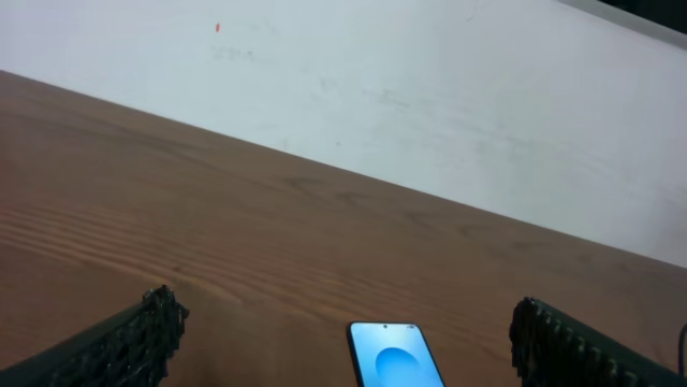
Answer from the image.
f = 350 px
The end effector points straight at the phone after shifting 4.2 cm to the right and 18.7 cm down.
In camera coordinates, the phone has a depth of 29.5 cm.
